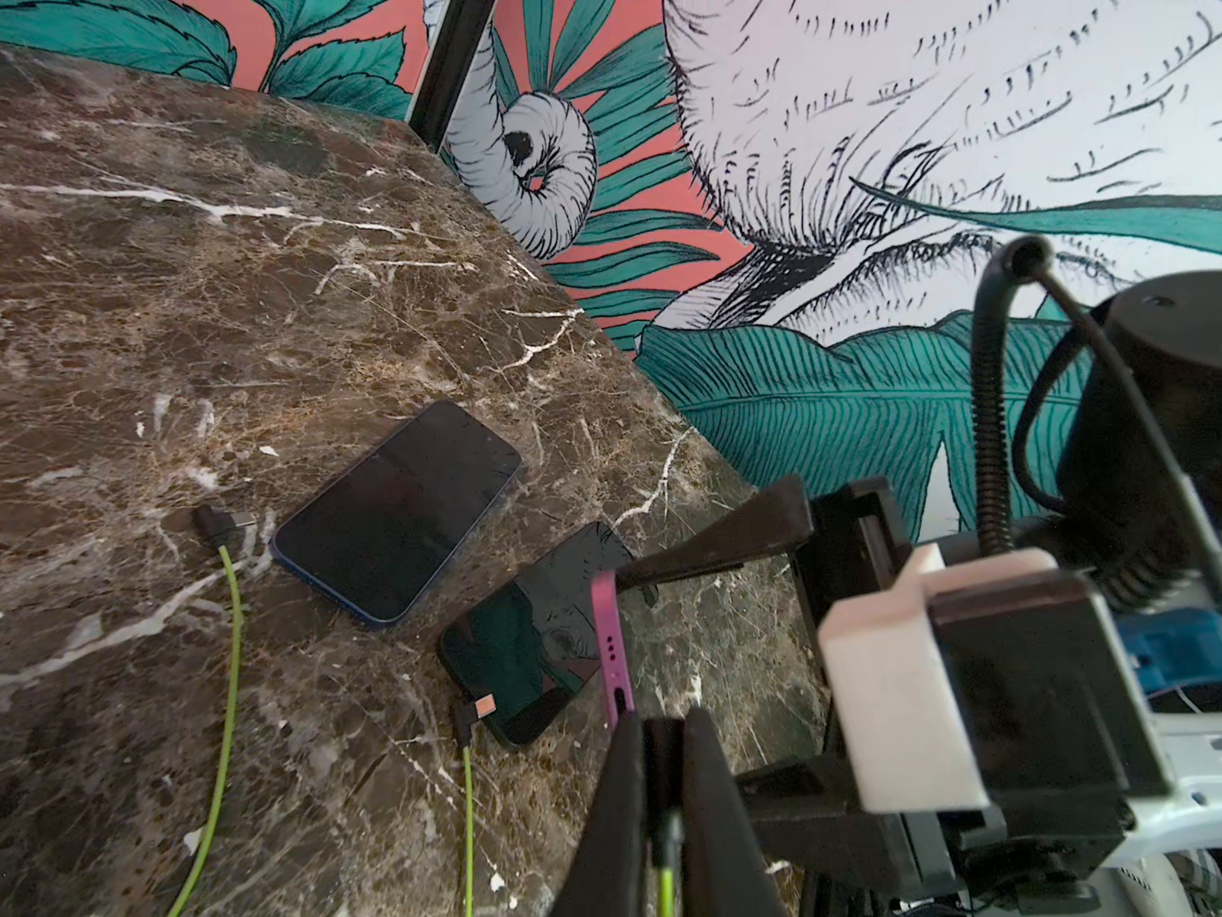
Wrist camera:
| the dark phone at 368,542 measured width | 0.072 m |
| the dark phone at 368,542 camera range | 0.270 m |
